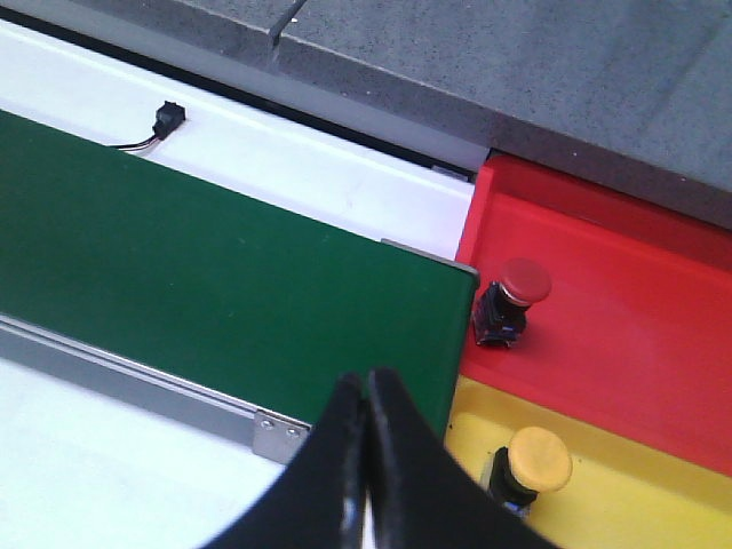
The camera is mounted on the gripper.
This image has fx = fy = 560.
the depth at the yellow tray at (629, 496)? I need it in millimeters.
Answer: 404 mm
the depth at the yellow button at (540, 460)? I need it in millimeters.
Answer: 330 mm
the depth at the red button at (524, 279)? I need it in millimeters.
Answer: 407 mm
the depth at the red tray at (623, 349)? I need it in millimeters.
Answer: 483 mm
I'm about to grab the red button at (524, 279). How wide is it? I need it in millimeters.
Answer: 36 mm
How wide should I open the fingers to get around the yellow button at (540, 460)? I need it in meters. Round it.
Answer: 0.04 m
